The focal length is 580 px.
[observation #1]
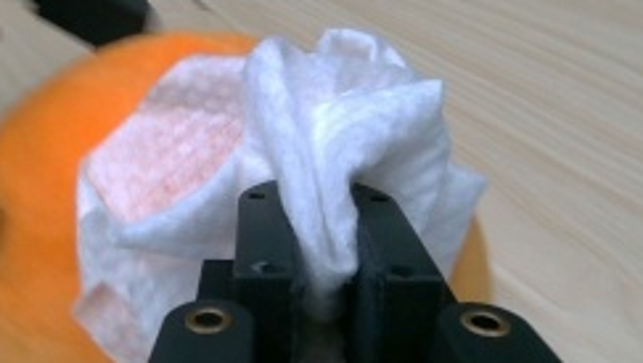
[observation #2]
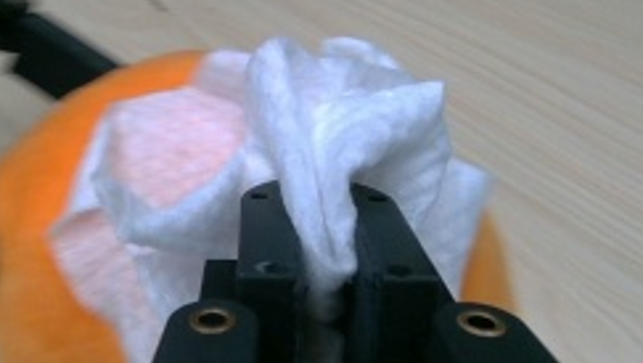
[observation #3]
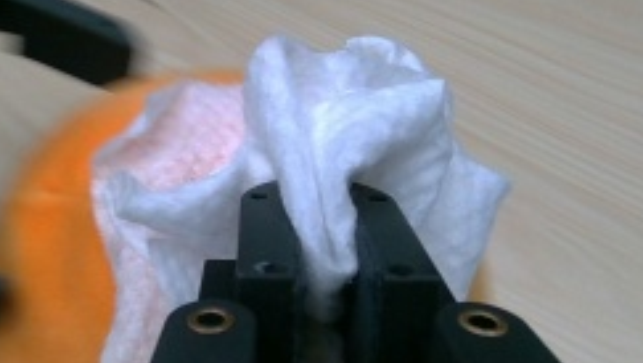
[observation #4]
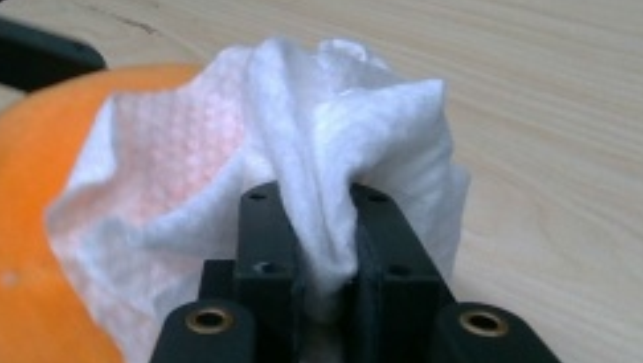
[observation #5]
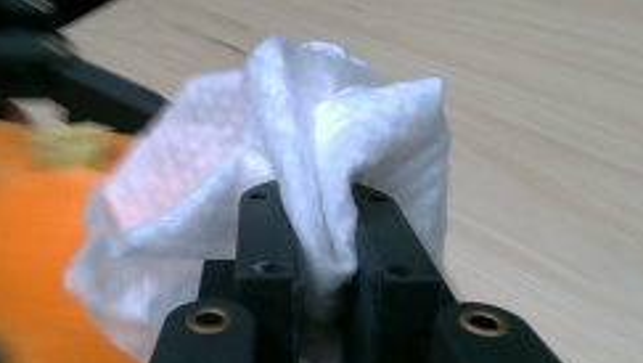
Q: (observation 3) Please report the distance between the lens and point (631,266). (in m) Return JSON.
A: {"estimate_m": 0.226}
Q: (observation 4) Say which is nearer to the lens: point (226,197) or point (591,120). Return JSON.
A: {"estimate": "point (226,197)"}
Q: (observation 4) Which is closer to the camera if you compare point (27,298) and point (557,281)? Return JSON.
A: {"estimate": "point (27,298)"}
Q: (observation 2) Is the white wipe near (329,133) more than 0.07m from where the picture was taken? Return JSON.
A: {"estimate": true}
